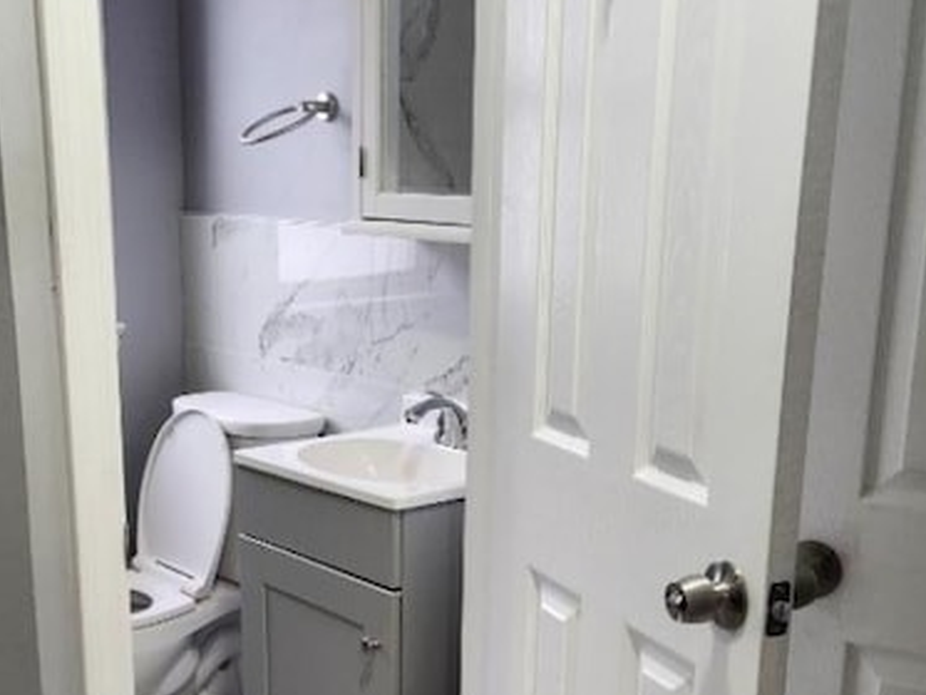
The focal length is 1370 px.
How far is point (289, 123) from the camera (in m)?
2.885
